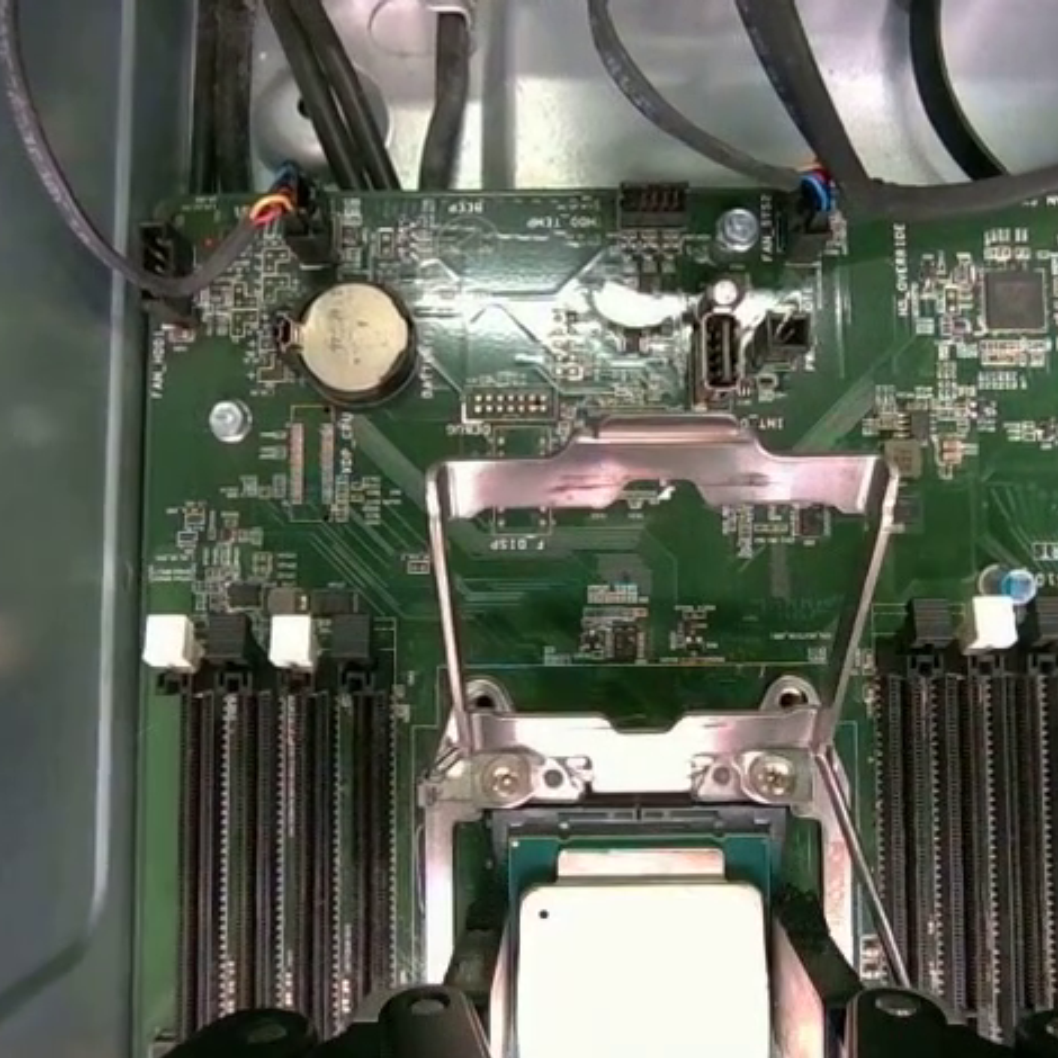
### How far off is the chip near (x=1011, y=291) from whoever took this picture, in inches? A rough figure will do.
7 in

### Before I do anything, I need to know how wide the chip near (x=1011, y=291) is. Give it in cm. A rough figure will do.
1 cm

